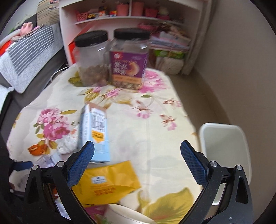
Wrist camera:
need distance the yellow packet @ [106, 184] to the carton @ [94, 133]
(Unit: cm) 9.3
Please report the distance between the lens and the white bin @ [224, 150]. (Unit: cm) 30.6
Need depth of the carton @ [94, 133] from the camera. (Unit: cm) 17.6
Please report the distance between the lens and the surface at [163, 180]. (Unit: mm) 168
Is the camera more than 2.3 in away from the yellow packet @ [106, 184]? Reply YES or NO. YES.
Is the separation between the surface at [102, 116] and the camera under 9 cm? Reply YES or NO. NO.
